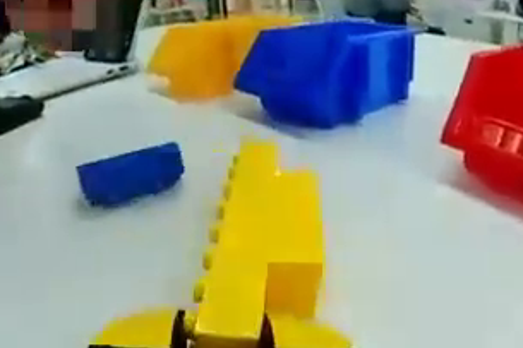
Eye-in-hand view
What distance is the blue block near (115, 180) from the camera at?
21.4 cm
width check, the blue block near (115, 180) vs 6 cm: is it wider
No
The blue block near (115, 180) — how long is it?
6.5 cm
